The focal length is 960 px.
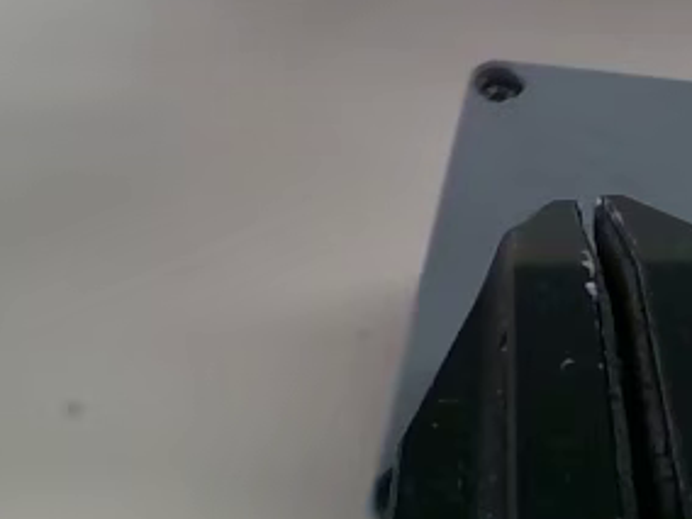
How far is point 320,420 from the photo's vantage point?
16.0 cm

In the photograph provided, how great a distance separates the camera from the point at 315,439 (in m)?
0.158

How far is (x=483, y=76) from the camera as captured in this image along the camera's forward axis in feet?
0.441

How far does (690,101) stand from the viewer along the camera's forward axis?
0.405ft

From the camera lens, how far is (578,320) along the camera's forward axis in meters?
0.071

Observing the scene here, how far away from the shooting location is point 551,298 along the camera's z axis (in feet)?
0.237

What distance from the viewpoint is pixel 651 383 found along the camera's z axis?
0.065m
